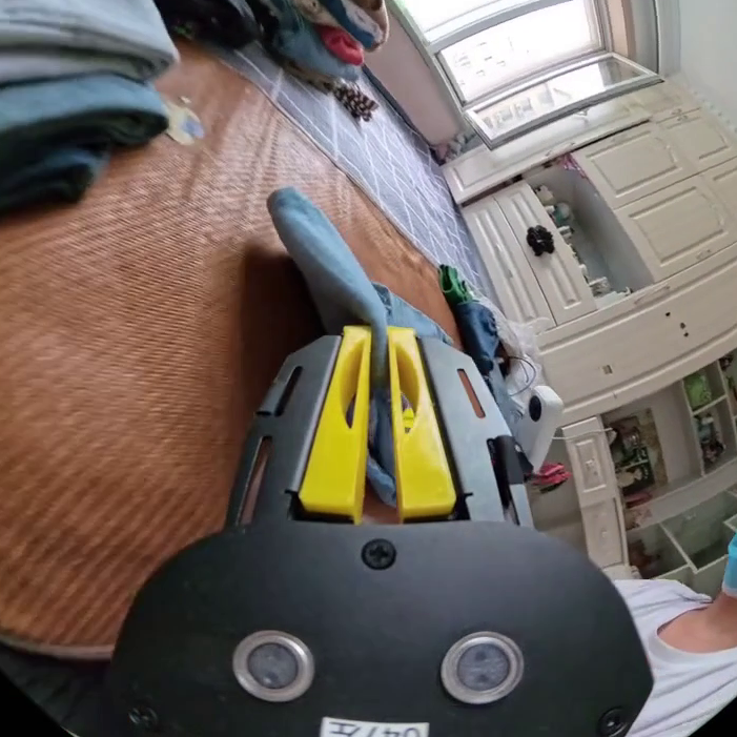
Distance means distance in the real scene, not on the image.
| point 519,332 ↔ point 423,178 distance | 105.7 centimeters. |
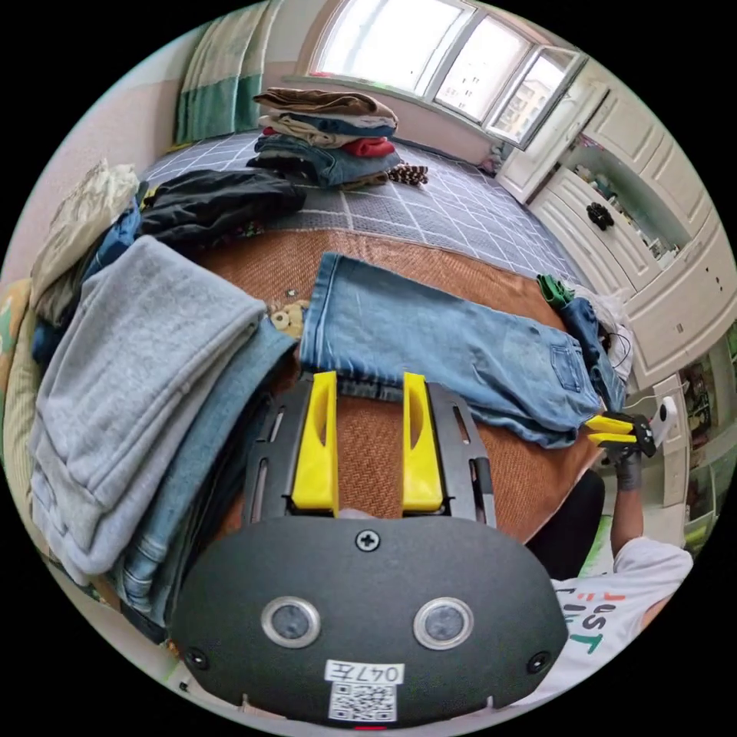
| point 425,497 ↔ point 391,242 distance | 49.5 centimeters. |
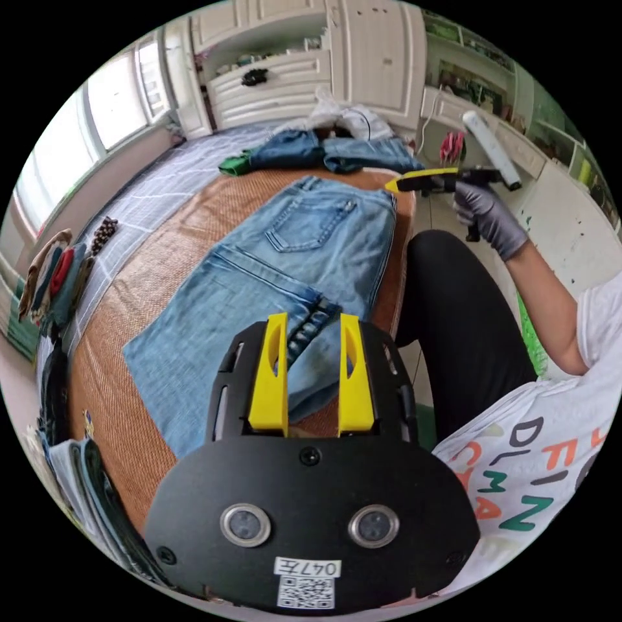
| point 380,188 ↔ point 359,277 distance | 36.7 centimeters. |
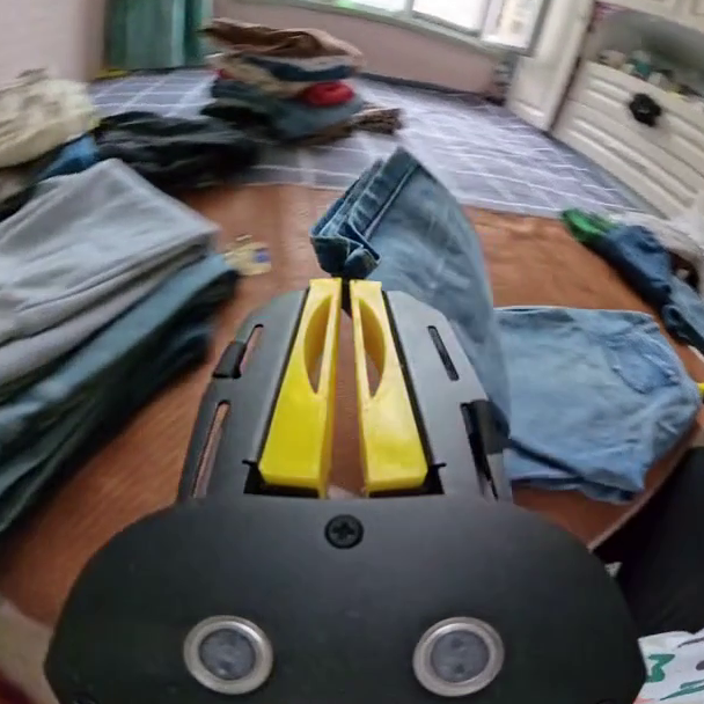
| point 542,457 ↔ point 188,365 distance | 39.1 centimeters. |
